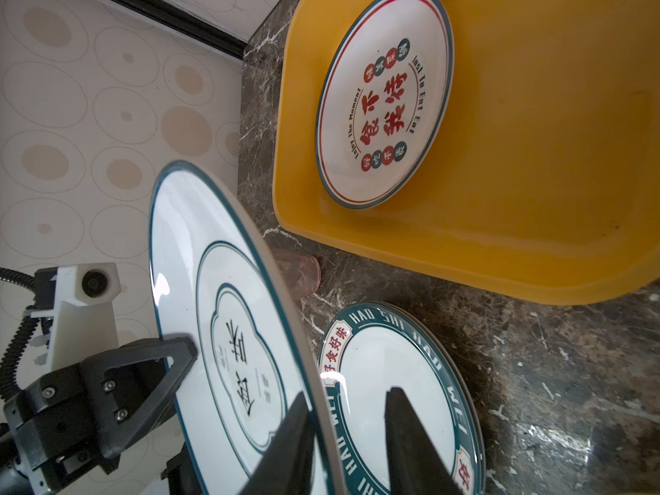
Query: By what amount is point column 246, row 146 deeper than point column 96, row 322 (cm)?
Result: 39.4 centimeters.
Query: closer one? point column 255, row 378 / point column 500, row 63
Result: Point column 255, row 378.
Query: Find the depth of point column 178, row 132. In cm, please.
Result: 66.5 centimeters.
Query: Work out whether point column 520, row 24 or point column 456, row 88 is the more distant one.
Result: Point column 456, row 88.
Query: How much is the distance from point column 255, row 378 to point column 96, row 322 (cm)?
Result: 17.8 centimeters.
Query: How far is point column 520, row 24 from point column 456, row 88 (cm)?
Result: 5.5 centimeters.
